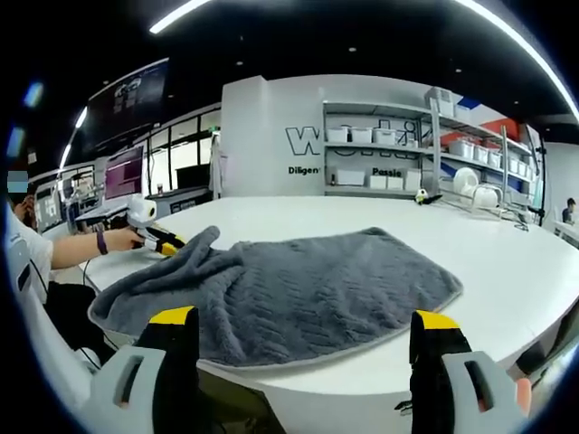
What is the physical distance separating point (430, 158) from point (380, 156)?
85.4 cm

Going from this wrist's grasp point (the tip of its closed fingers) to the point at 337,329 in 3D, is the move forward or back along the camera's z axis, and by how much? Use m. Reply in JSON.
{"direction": "forward", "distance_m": 0.066}

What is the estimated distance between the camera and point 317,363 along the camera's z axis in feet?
0.515

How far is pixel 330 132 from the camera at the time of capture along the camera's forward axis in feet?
7.244

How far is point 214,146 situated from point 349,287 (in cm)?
299.5

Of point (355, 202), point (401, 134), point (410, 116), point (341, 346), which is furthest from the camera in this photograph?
point (401, 134)

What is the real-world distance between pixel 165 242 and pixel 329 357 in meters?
0.425

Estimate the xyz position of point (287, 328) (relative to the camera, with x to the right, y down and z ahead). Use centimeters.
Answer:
(-1.5, 12.1, 20.2)

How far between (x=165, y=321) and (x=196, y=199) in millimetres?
2893

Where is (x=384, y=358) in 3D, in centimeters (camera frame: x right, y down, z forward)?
(8.8, 13.9, 15.1)

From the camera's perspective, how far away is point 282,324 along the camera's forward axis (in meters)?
0.209

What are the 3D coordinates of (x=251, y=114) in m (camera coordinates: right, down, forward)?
(-0.757, -1.756, 2.563)

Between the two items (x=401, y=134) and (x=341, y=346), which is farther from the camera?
(x=401, y=134)

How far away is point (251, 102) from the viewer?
2495 mm

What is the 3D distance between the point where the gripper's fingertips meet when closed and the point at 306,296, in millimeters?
139

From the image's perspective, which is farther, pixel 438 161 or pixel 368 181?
pixel 368 181

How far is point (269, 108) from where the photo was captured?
262.5 cm

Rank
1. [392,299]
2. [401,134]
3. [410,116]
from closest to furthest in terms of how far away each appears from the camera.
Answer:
[392,299] < [410,116] < [401,134]

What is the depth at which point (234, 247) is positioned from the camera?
1.324ft

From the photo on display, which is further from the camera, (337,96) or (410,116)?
(337,96)

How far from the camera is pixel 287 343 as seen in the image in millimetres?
180

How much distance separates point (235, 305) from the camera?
0.241 meters

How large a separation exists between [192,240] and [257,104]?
292.7cm

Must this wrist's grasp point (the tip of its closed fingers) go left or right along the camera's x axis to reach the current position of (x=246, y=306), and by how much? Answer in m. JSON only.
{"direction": "left", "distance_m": 0.086}

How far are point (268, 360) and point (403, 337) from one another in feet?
0.508

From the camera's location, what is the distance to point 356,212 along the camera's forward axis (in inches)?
31.50

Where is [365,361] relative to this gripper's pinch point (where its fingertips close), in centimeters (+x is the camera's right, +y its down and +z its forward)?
(5.6, 8.4, 2.5)
